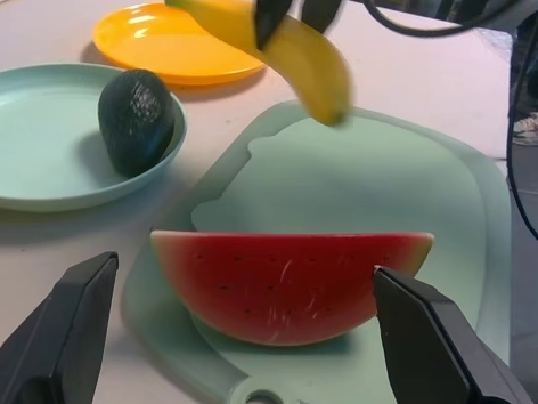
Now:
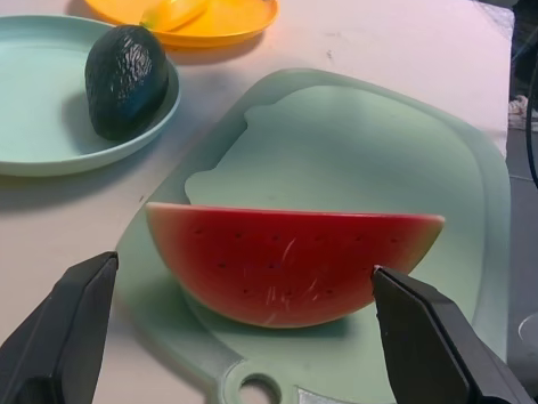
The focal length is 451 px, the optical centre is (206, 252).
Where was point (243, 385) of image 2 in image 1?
[248, 401]
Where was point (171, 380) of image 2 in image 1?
[180, 398]
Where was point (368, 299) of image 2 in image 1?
[368, 314]
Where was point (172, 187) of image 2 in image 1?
[180, 217]
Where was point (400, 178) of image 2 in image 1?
[400, 200]
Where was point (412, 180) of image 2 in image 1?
[411, 201]
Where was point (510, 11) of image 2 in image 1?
[507, 34]
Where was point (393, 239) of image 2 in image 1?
[385, 256]
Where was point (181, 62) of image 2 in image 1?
[188, 99]
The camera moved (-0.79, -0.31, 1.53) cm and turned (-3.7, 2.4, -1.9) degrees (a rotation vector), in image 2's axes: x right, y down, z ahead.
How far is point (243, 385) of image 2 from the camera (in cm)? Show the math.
Match in image 1: (248, 401)
Lens distortion: small
With the camera's turn undone = (248, 401) rotated by (3.7, -2.4, 1.9) degrees = (224, 370)
Disparity in x = 224 - 243 = -19 px
Pixels from centre = 224 - 206 = 18 px
Depth = (focal length * move right - pixels from centre * move ahead) / disparity = (451 * (-0.79) - 18 * 1.53) / (-19) = (-356.29 - 27.54) / (-19) = -383.83 / (-19) = 20.2 cm
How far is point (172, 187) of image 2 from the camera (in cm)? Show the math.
Match in image 1: (180, 217)
Lens distortion: small
With the camera's turn undone = (180, 217) rotated by (3.7, -2.4, 1.9) degrees = (162, 186)
Disparity in x = 162 - 172 = -10 px
Pixels from centre = 162 - 206 = -44 px
Depth = (focal length * move right - pixels from centre * move ahead) / disparity = (451 * (-0.79) - (-44) * 1.53) / (-10) = (-356.29 - (-67.32)) / (-10) = -288.97 / (-10) = 28.9 cm
